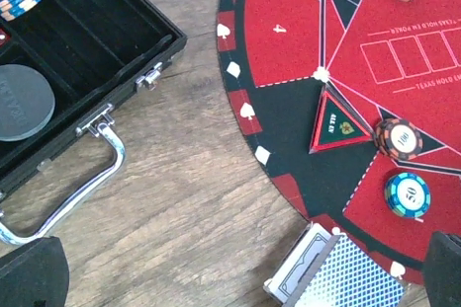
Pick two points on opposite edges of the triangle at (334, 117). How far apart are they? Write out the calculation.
Physical span ≈ 6.0 cm
Opposite edges: (328, 87), (341, 146)
Span in pixels = √((341 - 328)² + (146 - 87)²) = 60 px
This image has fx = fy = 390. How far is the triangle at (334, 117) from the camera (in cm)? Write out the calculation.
Distance = focal length · physical span / span in pixels = 390 · 6.0 / 60 = 39.0 cm
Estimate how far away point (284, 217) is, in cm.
32.5
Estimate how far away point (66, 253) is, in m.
0.279
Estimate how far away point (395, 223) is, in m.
0.344
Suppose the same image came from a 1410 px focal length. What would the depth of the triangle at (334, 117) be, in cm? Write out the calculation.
Distance = focal length · physical span / span in pixels = 1410 · 6.0 / 60 = 141.0 cm
